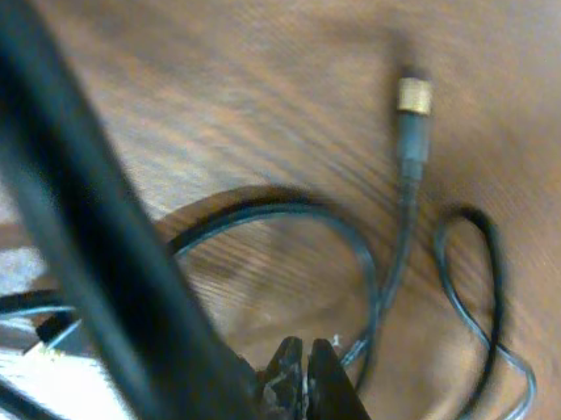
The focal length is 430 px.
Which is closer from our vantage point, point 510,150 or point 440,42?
point 440,42

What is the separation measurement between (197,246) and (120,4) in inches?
2.75

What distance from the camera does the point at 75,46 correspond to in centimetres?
9.9

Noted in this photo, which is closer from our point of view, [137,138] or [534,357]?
[137,138]

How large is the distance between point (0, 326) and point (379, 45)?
138 mm

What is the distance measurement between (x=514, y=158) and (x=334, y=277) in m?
0.117

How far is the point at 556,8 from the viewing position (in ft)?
0.583

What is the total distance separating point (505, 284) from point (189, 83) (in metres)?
0.242

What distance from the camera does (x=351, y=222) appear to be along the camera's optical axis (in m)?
0.168

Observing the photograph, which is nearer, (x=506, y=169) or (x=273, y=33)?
(x=273, y=33)

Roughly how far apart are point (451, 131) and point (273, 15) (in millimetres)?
97

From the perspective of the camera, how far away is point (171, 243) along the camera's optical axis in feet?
0.430

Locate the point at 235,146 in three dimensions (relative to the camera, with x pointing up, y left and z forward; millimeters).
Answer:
(19, 13, 129)

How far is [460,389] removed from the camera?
298mm

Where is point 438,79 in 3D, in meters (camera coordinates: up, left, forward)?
(0.050, -0.061, 0.159)

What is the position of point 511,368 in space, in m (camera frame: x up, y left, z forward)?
(-0.132, -0.193, 0.340)

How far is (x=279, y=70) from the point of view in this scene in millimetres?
126

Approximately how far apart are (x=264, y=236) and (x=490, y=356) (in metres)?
0.244

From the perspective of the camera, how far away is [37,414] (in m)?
0.134

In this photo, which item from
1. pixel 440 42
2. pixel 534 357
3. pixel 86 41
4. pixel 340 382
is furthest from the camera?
pixel 534 357

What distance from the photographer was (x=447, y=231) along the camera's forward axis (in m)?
0.205

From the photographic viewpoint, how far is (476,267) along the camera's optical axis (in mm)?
235

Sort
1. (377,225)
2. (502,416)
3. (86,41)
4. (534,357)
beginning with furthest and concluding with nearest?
(502,416) → (534,357) → (377,225) → (86,41)
